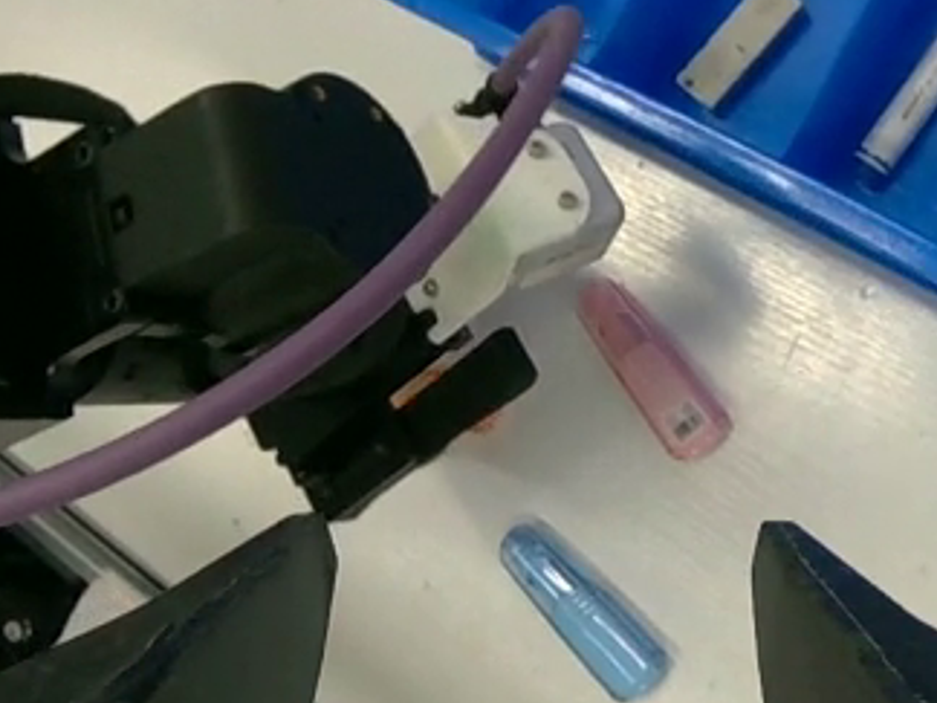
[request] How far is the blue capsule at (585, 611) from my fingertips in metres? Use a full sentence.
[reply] The straight-line distance between the gripper tips and the blue capsule at (585, 611) is 0.318 m.
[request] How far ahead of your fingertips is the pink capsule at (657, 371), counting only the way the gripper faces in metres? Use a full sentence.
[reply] The approach depth from the fingertips to the pink capsule at (657, 371) is about 0.219 m.
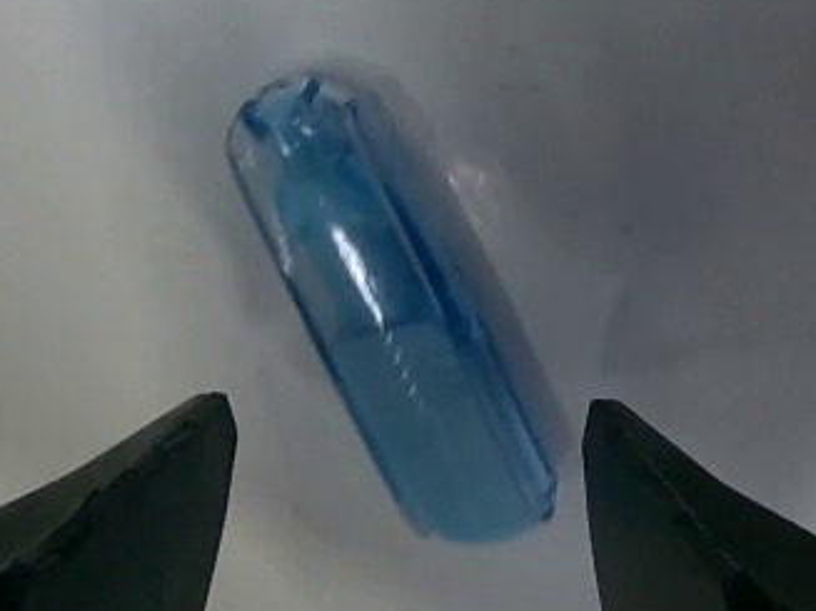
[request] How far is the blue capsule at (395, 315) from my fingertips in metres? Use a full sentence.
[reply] The straight-line distance between the gripper tips and the blue capsule at (395, 315) is 0.017 m.
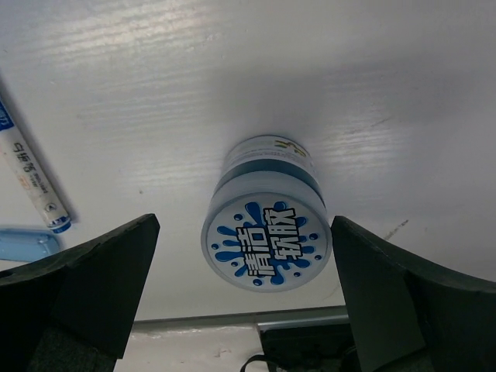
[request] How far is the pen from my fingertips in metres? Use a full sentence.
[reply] The straight-line distance between the gripper tips and the pen is 0.157 m.
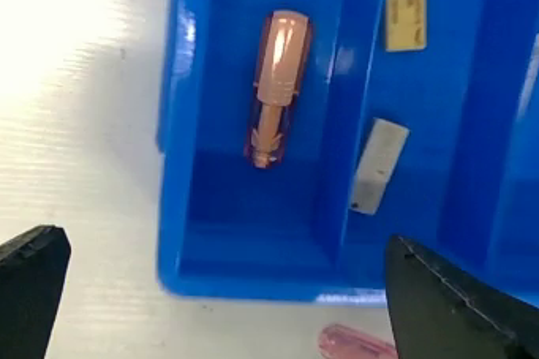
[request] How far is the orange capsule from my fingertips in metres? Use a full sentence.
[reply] The straight-line distance between the gripper tips and the orange capsule is 0.189 m.
